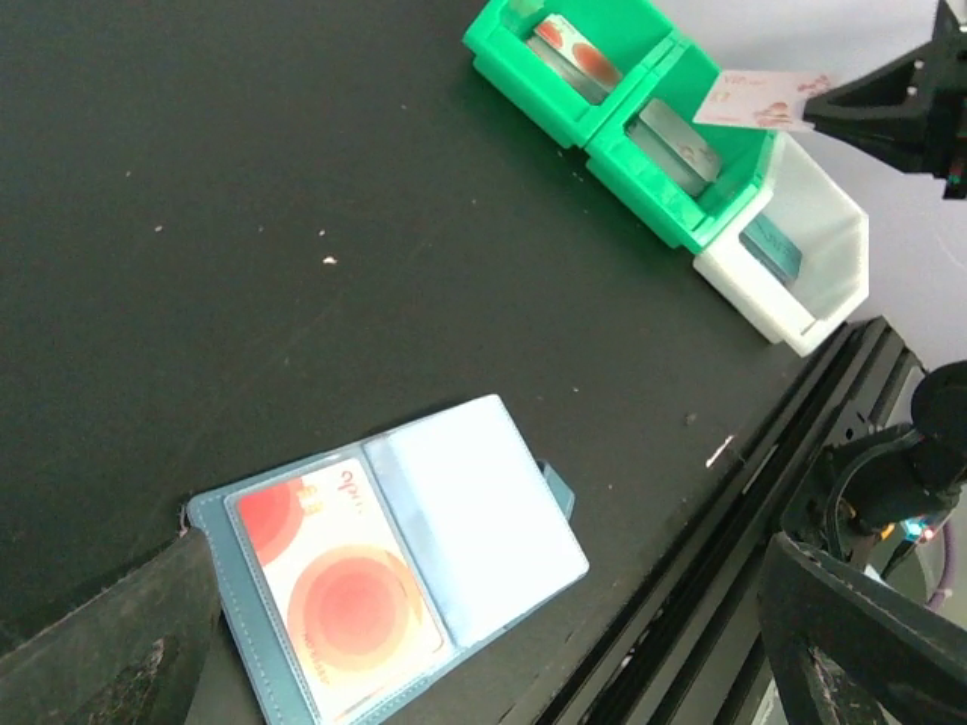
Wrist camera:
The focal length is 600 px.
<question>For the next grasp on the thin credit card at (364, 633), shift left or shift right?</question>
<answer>Left</answer>
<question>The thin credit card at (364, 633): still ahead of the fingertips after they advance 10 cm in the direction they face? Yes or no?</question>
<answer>No</answer>
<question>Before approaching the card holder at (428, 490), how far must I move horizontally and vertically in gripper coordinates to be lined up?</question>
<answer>3 cm left, then 9 cm down</answer>
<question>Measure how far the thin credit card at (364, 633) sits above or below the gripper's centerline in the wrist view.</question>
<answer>12 cm down</answer>
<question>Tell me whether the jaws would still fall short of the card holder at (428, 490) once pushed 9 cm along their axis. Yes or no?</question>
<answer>Yes</answer>
